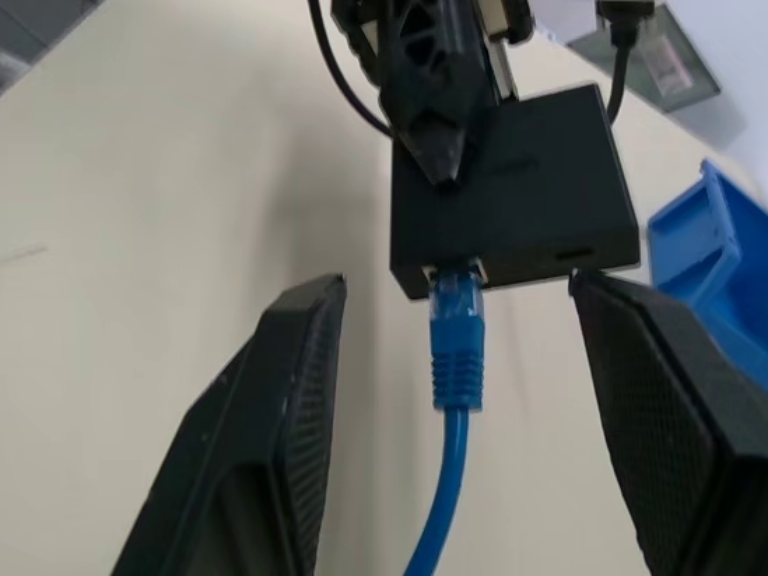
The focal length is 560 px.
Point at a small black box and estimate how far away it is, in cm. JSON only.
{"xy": [540, 209], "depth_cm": 12.4}
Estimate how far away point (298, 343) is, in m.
0.072
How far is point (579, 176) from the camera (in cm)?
12.4
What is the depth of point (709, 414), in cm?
6.0
